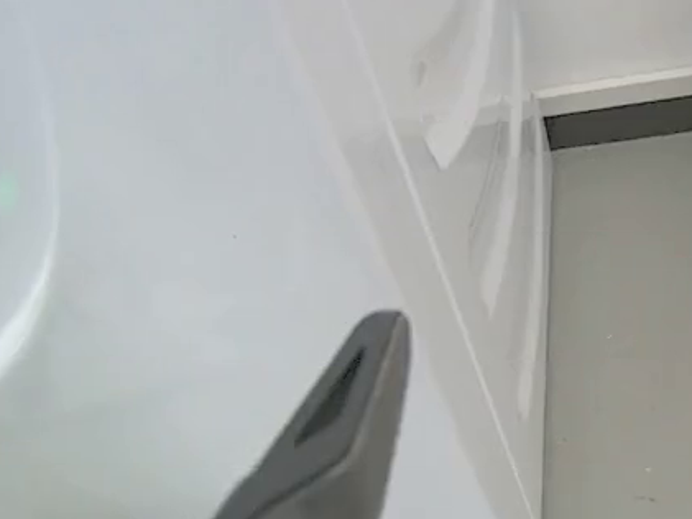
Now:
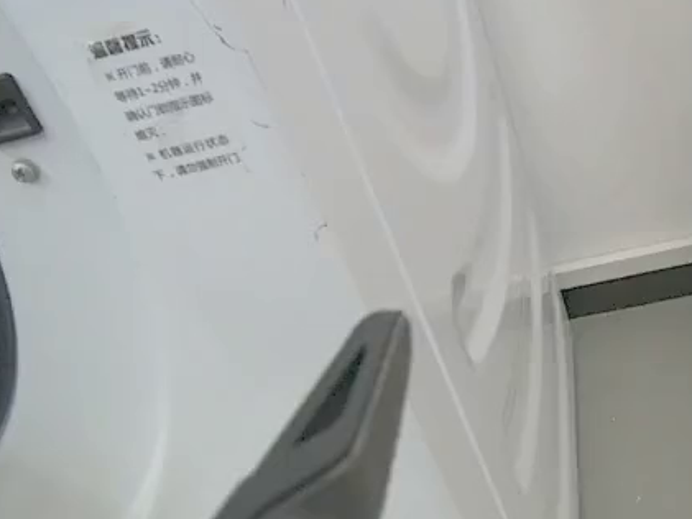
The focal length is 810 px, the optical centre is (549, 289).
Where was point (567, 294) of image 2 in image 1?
[550, 122]
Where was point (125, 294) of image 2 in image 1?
out of view
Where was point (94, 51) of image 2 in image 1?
out of view
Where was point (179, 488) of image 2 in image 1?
[79, 270]
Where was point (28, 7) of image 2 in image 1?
out of view
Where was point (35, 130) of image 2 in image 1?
out of view
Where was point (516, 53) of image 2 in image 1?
out of view
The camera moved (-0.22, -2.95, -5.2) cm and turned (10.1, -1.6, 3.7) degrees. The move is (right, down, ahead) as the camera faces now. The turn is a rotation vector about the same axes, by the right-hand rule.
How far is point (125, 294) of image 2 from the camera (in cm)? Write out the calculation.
In image 1: out of view, so can't triangulate
Estimated depth ≈ 31.2 cm
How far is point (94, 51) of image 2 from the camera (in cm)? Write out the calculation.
In image 1: out of view, so can't triangulate
Estimated depth ≈ 24.2 cm
